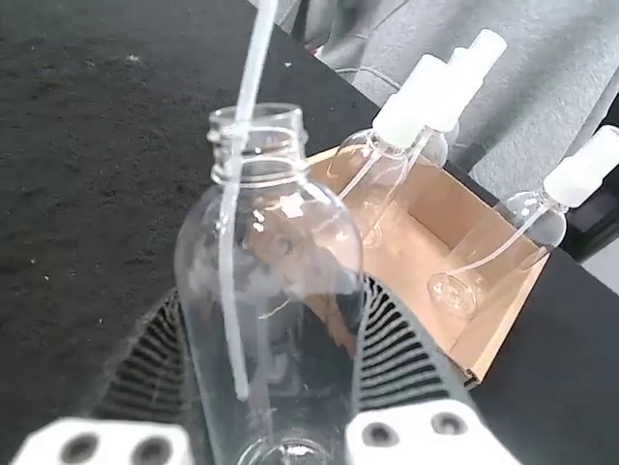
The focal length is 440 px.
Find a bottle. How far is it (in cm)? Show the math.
Position in the image: (523, 228)
Edge pixels: (510, 197), (552, 248)
Size in pixels = sqrt((552 - 510)^2 + (248 - 197)^2) = 66 px
Real size: about 3.9 cm
Distance = focal length * real size / size in pixels = 440 * 3.9 / 66 = 26.0 cm
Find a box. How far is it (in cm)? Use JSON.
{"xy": [411, 252], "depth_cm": 33.6}
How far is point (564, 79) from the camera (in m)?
0.527
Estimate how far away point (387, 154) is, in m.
0.231
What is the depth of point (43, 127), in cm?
28.8
